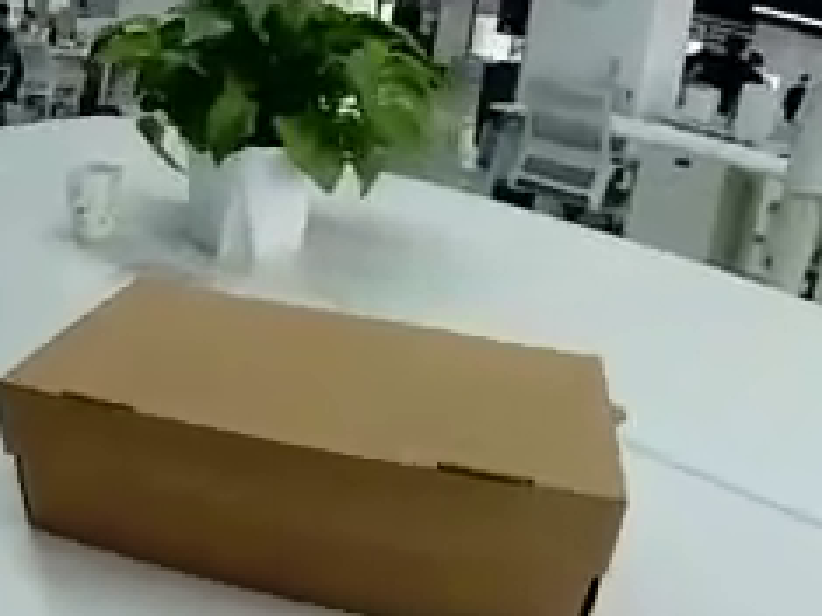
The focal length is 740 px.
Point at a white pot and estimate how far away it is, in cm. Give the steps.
Pixel: (250, 201)
Edges: (190, 206), (306, 206)
Size in pixels = 306 - 190 = 116 px
Real size ≈ 13.3 cm
Depth = focal length · real size / size in pixels = 740 · 13.3 / 116 = 84.8 cm
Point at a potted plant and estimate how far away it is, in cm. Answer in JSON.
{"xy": [288, 92], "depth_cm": 72.1}
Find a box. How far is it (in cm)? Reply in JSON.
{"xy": [358, 463], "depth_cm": 30.3}
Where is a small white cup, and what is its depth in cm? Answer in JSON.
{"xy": [92, 183], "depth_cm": 78.8}
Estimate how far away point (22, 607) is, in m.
0.301
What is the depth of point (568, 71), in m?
5.341
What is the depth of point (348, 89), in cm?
74.9
